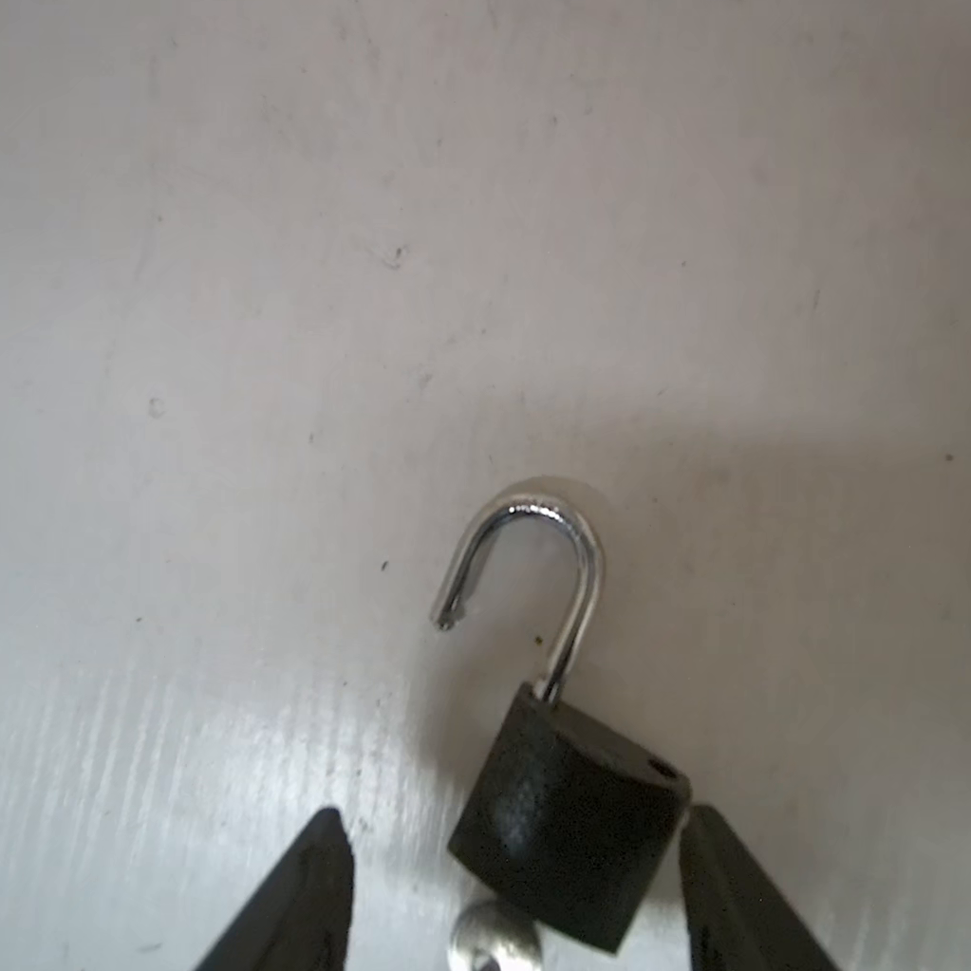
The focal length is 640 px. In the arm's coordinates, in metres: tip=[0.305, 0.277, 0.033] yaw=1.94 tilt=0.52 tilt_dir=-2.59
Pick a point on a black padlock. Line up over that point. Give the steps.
Black padlock: at (568, 833)
Spot straight below the gripper: (516, 812)
Gap right in the picture ≈ 0.008 m
Gap up in the picture ≈ -0.001 m
Picture right, in the arm's axes = (cos(yaw), sin(yaw)) = (cos(1.94), sin(1.94)) = (-0.361, 0.933)
Picture up, in the arm's axes = (-sin(yaw), cos(yaw)) = (-0.933, -0.361)
Move = gap right × picture right + gap up × picture up = 0.008 × (-0.361, 0.933) + (-0.001) × (-0.933, -0.361) = (-0.002, 0.008) m
Target = tip + move = (0.305, 0.277) + (-0.002, 0.008) = (0.303, 0.285) m
Length of the move = √((-0.002)² + 0.008²) = 0.008 m
Lined up before the move (within 0.02 m)? 0.008 < 0.02, so yes
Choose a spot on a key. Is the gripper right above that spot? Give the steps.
Key: at (496, 952)
Spot straight below the gripper: (516, 812)
Gap right in the picture ≈ -0.005 m
Gap up in the picture ≈ -0.027 m
Picture right, in the arm's axes = (cos(yaw), sin(yaw)) = (cos(1.94), sin(1.94)) = (-0.361, 0.933)
Picture up, in the arm's axes = (-sin(yaw), cos(yaw)) = (-0.933, -0.361)
Move = gap right × picture right + gap up × picture up = -0.005 × (-0.361, 0.933) + (-0.027) × (-0.933, -0.361) = (0.027, 0.005) m
Target = tip + move = (0.305, 0.277) + (0.027, 0.005) = (0.332, 0.282) m
Length of the move = √(0.027² + 0.005²) = 0.027 m
Lined up (within 0.02 m)? 0.027 ≥ 0.02, so no
